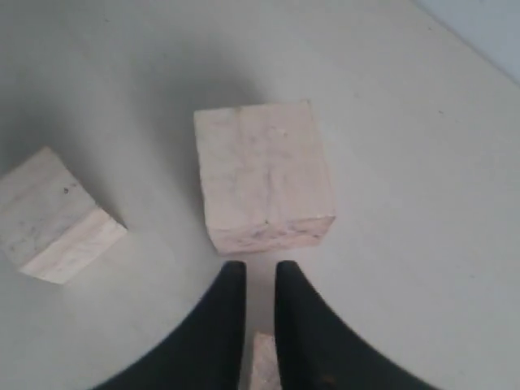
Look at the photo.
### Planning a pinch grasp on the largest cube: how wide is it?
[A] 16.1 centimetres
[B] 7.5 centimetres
[B] 7.5 centimetres

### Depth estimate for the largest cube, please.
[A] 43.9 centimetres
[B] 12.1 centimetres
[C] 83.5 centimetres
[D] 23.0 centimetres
[D] 23.0 centimetres

